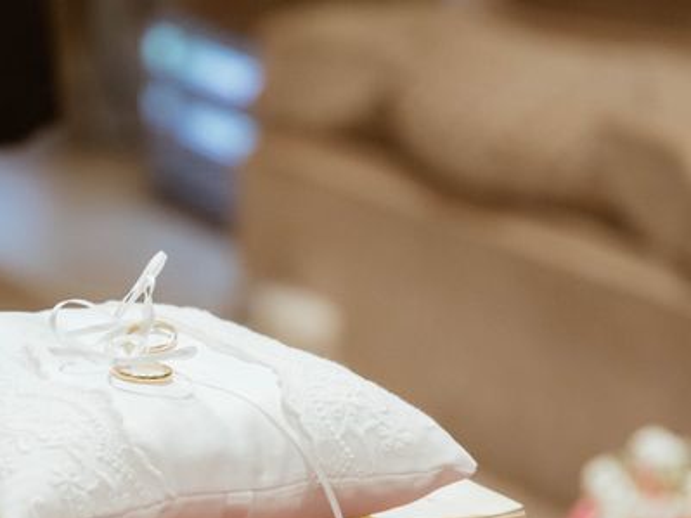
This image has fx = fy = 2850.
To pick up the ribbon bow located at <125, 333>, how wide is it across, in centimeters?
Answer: 4.8 centimeters
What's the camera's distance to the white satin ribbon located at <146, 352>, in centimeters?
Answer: 91.9 centimeters
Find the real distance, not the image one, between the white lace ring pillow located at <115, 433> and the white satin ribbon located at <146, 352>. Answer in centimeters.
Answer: 5.8 centimeters
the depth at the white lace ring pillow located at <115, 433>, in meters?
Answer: 0.868 meters
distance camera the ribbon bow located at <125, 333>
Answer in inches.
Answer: 36.7 inches
